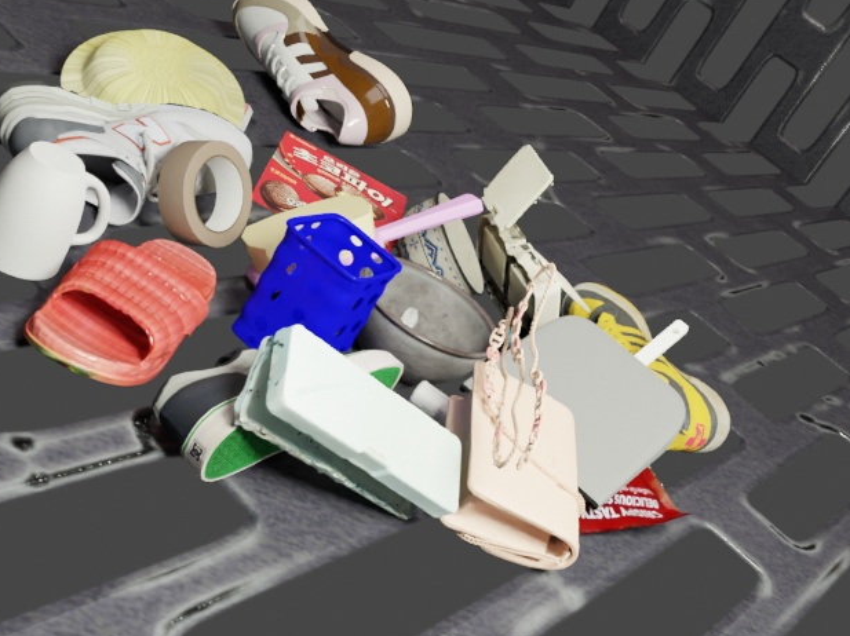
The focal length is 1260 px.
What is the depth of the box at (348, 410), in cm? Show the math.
Edge pixels: (251, 367), (461, 488)
True size across the line of sight ≈ 17.3 cm
Size in the image = √((461 - 251)² + (488 - 367)²) = 242 px
Depth = focal length · true size / size in the image = 1260 · 17.3 / 242 = 90.1 cm
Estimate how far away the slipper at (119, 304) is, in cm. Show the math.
Edge pixels: (179, 242), (73, 371)
True size across the line of sight ≈ 12.9 cm
Size in the image = √((179 - 73)² + (371 - 242)²) = 167 px
Depth = focal length · true size / size in the image = 1260 · 12.9 / 167 = 97.3 cm
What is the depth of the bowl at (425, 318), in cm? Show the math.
Edge pixels: (379, 297), (481, 360)
True size across the line of sight ≈ 11.0 cm
Size in the image = √((481 - 379)² + (360 - 297)²) = 120 px
Depth = focal length · true size / size in the image = 1260 · 11.0 / 120 = 115.5 cm
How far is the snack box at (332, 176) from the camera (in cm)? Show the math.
Edge pixels: (274, 150), (400, 216)
True size across the line of sight ≈ 15.2 cm
Size in the image = √((400 - 274)² + (216 - 150)²) = 142 px
Depth = focal length · true size / size in the image = 1260 · 15.2 / 142 = 134.9 cm
